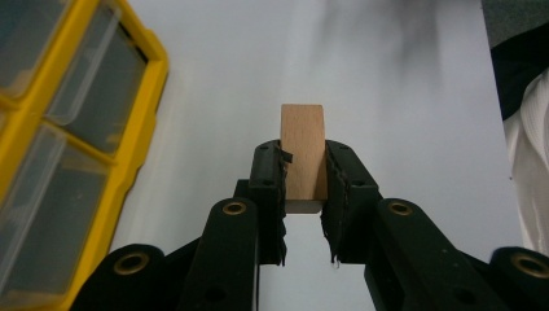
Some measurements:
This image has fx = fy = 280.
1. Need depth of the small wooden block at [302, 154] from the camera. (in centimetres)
9.1 centimetres
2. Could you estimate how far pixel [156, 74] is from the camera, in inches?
11.5 inches
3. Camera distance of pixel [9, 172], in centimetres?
16.5 centimetres
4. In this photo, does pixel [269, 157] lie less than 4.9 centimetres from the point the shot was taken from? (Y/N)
N
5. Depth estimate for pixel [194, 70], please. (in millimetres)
319 millimetres
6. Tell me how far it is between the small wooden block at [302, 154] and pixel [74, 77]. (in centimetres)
19.6 centimetres
